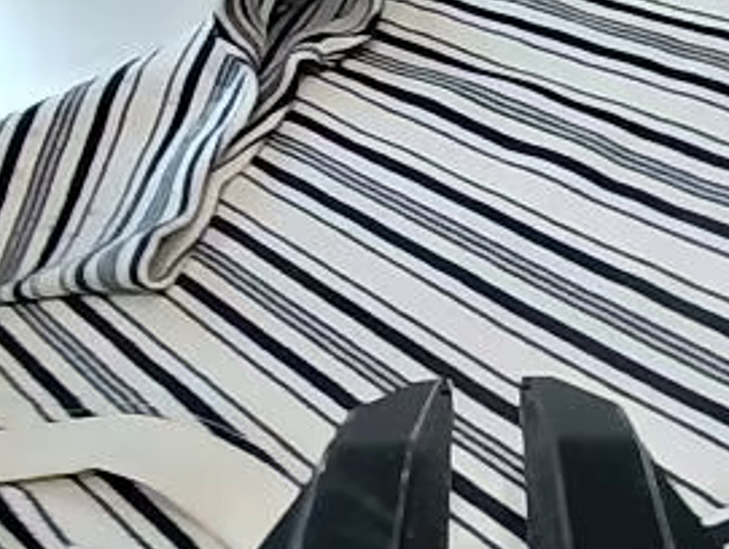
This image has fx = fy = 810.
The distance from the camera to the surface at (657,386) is 153 millimeters.
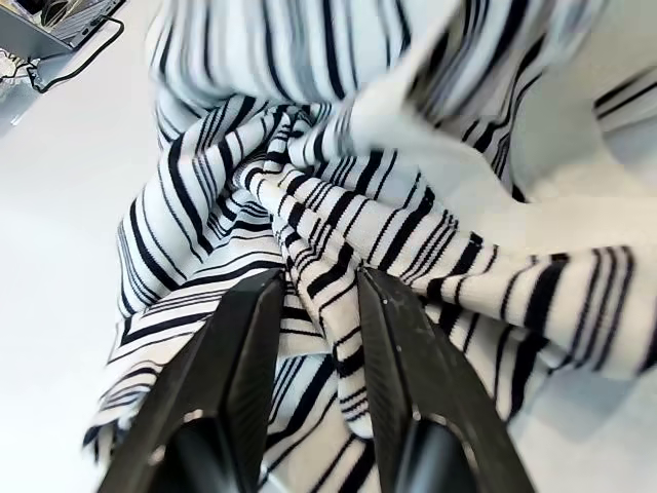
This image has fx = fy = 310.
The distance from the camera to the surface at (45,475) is 126 millimeters.
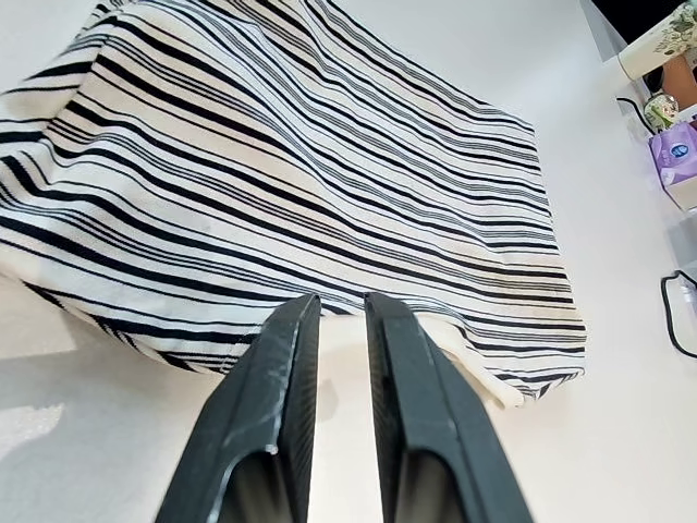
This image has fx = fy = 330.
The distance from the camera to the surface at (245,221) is 153 millimeters.
